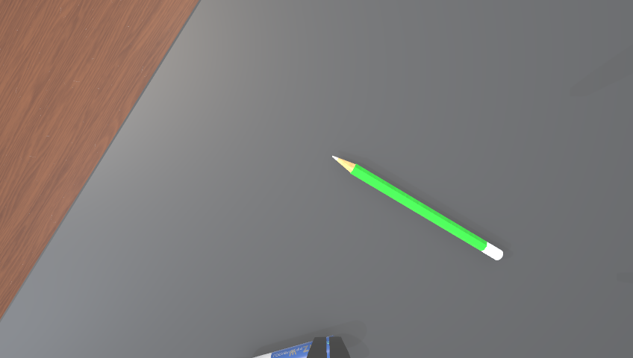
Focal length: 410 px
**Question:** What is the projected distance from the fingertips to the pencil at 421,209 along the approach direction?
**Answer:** 111 mm.

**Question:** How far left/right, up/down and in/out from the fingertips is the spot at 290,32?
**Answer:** 22 mm left / 135 mm up / 117 mm forward.

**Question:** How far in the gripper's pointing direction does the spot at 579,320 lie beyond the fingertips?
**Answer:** 116 mm.

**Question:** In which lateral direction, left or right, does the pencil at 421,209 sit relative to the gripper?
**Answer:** Right.

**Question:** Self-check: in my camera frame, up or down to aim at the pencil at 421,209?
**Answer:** Up.

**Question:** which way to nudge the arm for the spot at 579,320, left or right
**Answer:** Right.

